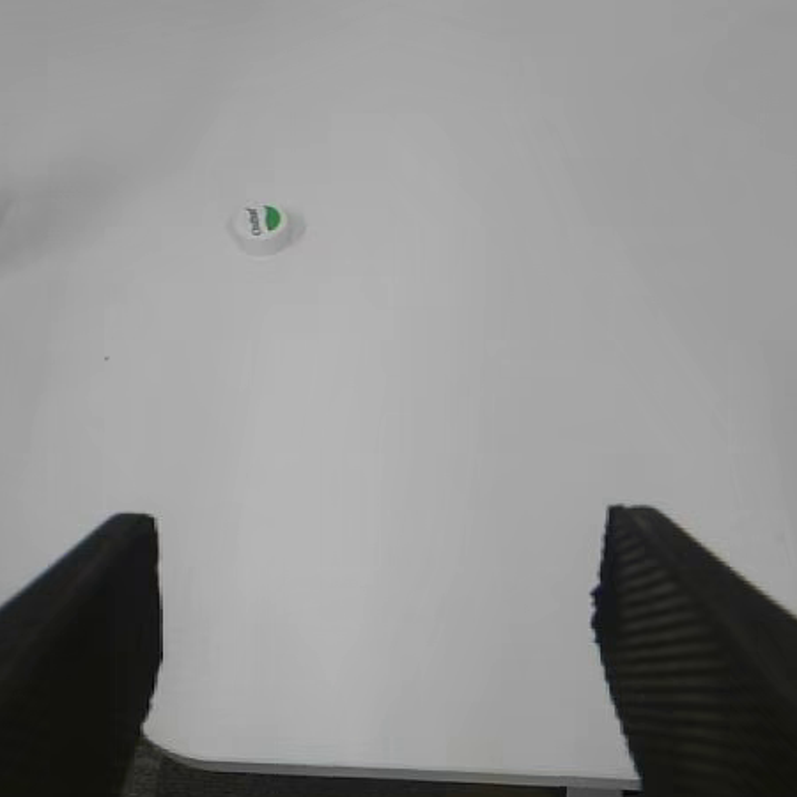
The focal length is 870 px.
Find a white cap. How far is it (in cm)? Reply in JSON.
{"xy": [261, 229], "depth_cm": 46.8}
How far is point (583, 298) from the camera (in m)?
0.46
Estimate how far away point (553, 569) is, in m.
0.37
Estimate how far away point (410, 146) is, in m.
0.53
